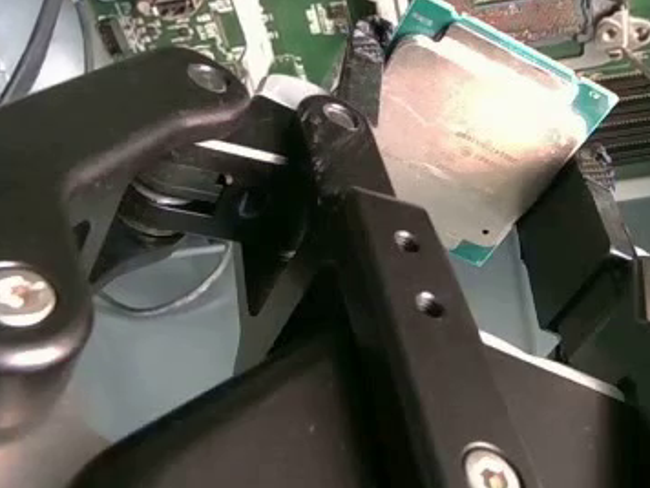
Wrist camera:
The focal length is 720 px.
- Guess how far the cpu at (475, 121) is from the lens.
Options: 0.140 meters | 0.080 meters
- 0.140 meters
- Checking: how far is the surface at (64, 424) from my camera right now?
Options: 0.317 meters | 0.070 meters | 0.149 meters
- 0.070 meters
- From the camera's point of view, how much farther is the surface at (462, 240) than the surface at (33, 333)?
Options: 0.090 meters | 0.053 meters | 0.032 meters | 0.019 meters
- 0.090 meters
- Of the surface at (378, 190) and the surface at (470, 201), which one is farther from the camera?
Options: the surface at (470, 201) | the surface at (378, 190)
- the surface at (470, 201)
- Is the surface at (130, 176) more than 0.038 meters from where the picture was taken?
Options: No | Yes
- Yes
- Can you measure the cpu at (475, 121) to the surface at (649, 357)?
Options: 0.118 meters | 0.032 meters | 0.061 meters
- 0.061 meters
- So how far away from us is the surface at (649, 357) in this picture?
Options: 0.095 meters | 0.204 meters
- 0.095 meters
